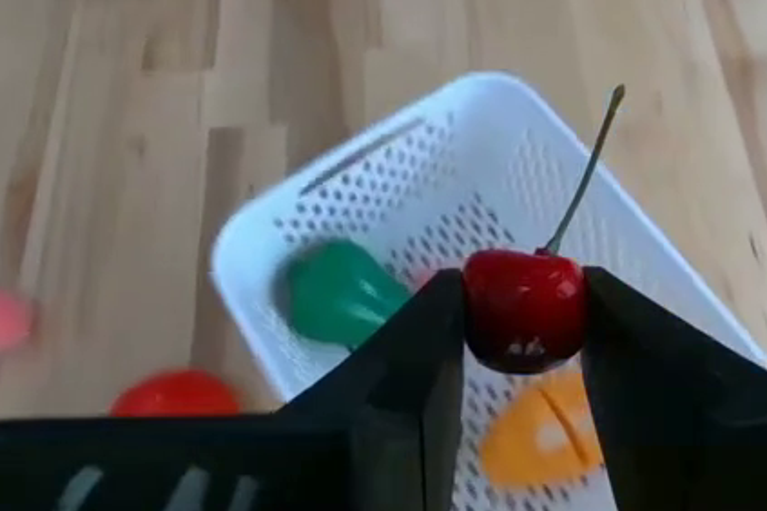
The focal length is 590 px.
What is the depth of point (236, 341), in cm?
28.8
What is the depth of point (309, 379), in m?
0.24
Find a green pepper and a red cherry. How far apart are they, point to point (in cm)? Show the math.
Green pepper: pixel (345, 294), depth ≈ 26.0 cm
Red cherry: pixel (184, 392), depth ≈ 24.3 cm
Difference in the image plane ≈ 7.4 cm
Depth difference = 26.0 − 24.3 = 1.7 cm
Total distance = √(difference in the image plane² + depth difference²) = √(7.4² + 1.7²) = 7.6 cm
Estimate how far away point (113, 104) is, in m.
0.33
